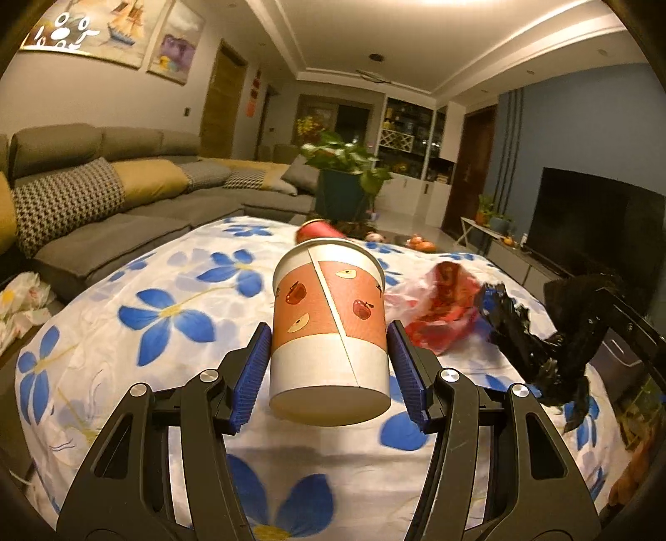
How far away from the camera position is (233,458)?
11.4 centimetres

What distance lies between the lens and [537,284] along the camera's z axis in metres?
1.470

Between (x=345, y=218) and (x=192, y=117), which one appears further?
(x=192, y=117)

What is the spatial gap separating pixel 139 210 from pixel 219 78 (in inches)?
92.28

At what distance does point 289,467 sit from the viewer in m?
0.119

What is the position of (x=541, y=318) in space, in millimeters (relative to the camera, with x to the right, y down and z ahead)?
(347, 86, 305)

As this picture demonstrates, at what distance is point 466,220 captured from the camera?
9.569 feet

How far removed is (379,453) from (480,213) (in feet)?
10.115

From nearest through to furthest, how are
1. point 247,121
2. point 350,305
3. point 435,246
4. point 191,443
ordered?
1. point 191,443
2. point 350,305
3. point 435,246
4. point 247,121

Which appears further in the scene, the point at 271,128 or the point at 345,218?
the point at 271,128

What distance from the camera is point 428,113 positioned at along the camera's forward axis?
13.828 feet

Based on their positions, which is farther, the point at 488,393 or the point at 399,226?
the point at 399,226

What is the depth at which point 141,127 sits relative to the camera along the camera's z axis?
135.6 centimetres

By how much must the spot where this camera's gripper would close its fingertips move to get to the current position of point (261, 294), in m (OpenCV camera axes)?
(-0.074, -0.005, 0.134)

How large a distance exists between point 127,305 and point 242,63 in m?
3.833

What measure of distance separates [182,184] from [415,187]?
14.339 feet

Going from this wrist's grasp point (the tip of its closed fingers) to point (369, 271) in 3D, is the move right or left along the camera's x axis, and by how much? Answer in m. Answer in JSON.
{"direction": "right", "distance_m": 0.020}

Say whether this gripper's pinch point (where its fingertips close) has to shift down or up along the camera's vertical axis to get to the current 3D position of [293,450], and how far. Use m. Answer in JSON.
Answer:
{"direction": "down", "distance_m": 0.083}

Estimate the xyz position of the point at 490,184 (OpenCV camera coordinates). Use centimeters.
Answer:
(218.5, -111.7, 284.6)

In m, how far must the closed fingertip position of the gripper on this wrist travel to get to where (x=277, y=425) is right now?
0.082

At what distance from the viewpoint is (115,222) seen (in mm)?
800

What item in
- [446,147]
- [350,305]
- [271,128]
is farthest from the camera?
[271,128]

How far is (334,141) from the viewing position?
0.669 metres

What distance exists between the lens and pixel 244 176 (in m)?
2.070

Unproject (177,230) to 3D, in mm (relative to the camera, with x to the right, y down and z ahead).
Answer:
(-626, -146, 892)

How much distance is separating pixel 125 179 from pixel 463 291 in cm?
152.7

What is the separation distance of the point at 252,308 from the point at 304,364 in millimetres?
168
